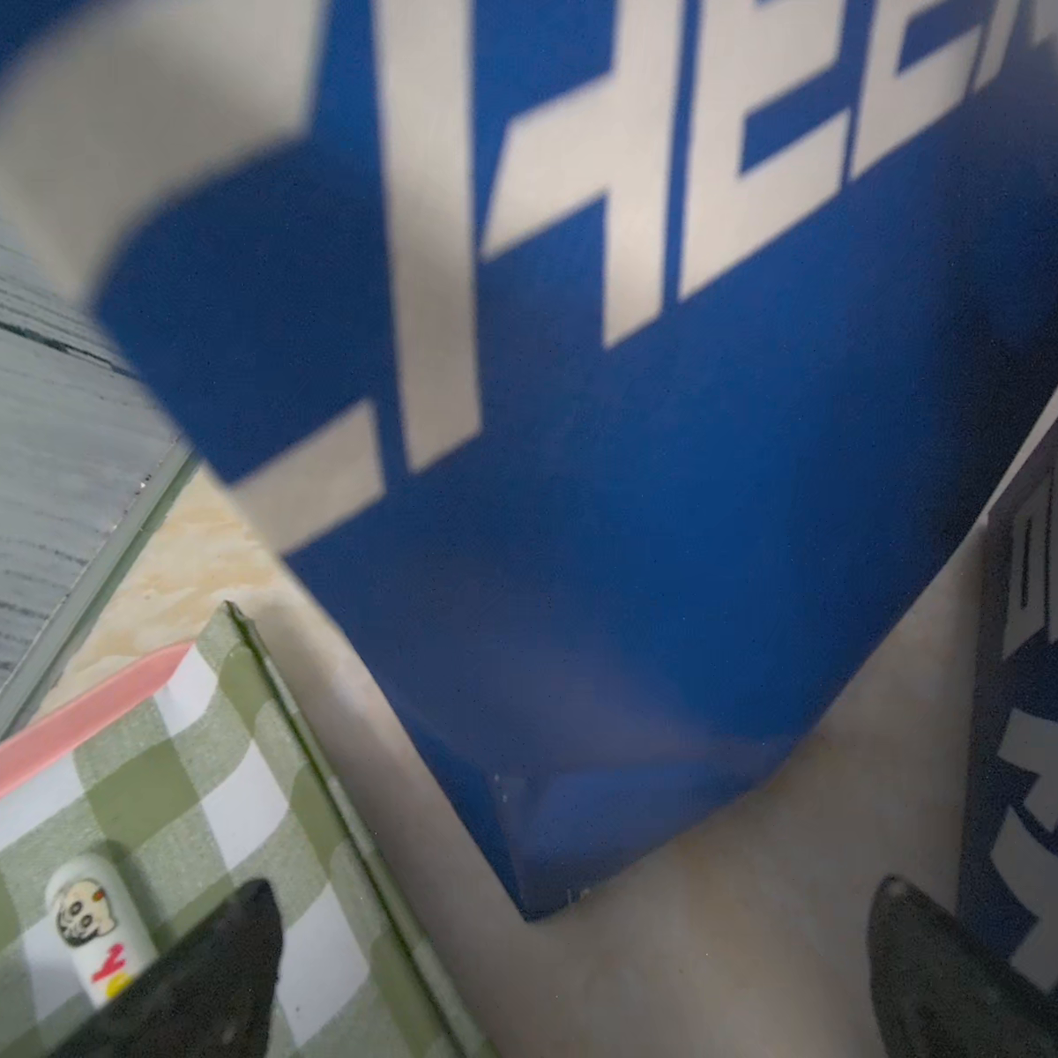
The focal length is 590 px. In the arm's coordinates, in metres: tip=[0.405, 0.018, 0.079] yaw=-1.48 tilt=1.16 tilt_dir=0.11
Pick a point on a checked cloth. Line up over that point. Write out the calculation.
Checked cloth: pixel (11, 870)
Where the gripper would land: (574, 958)
Offset right in the picture ≈ -0.146 m
Offset up in the picture ≈ 0.019 m
Picture right, in the arm's axes = (cos(yaw), sin(yaw)) = (cos(-1.48), sin(-1.48)) = (0.091, -0.996)
Picture up, in the arm's axes = (-sin(yaw), cos(yaw)) = (0.996, 0.091)
Move = offset right · picture right + offset up · picture up = -0.146 · (0.091, -0.996) + 0.019 · (0.996, 0.091) = (0.006, 0.147) m
Goal = tip + move = (0.405, 0.018) + (0.006, 0.147) = (0.411, 0.165) m
Length of the move = √(0.006² + 0.147²) = 0.147 m
Lined up already (within 0.02 m)? 0.147 ≥ 0.02, so no
